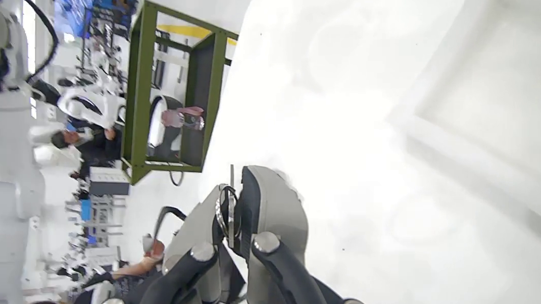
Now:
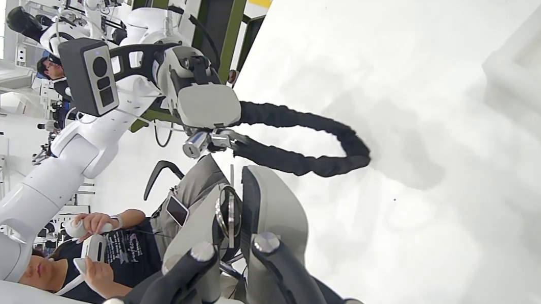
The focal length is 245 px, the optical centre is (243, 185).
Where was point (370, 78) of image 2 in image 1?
[314, 129]
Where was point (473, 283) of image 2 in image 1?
out of view
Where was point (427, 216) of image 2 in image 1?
[376, 269]
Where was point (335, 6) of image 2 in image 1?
[281, 61]
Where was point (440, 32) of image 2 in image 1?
[367, 82]
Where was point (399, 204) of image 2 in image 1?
[351, 256]
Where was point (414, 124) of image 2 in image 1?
[355, 174]
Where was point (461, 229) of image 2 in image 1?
[408, 284]
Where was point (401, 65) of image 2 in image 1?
[338, 116]
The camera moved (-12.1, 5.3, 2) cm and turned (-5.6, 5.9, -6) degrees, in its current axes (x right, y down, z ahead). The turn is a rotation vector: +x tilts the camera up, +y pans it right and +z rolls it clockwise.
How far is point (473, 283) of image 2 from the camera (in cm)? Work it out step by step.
Match in image 1: out of view, so can't triangulate
Estimated depth: about 27.8 cm
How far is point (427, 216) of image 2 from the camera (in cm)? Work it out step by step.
Match in image 1: (376, 269)
Lens distortion: too large to triangulate
Estimated depth: about 32.3 cm
